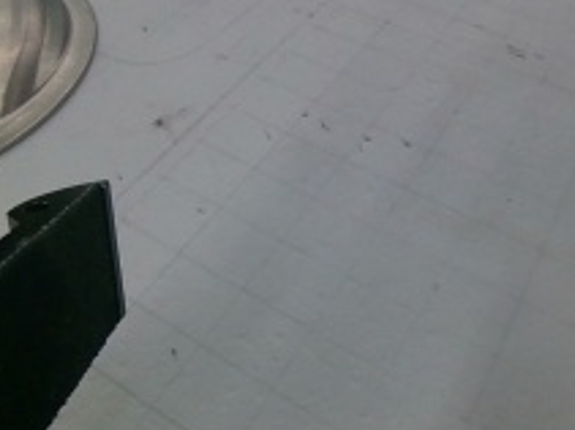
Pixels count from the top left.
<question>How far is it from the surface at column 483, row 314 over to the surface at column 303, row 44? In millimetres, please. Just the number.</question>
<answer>138</answer>
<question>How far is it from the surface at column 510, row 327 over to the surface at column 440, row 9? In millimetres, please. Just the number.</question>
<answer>160</answer>
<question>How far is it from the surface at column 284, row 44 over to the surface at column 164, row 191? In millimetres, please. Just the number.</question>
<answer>90</answer>
